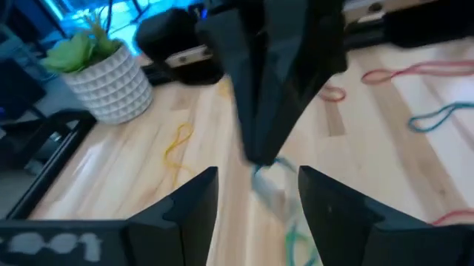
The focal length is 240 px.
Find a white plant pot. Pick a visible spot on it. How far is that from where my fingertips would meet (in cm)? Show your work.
Where the fingertips would meet: at (260, 177), depth ≈ 11.0 cm
White plant pot: at (111, 87), depth ≈ 44.3 cm
Ahead = object depth - fingertip depth = 44.3 - 11.0 = 33.3 cm
Right of the fingertips ≈ -24.6 cm
Down from the fingertips ≈ -10.8 cm
Distance = √(ahead² + right² + down²) = √(33.3² + (-24.6)² + (-10.8)²) = 42.8 cm
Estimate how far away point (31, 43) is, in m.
3.225
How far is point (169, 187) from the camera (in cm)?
34.6
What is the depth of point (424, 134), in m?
0.300
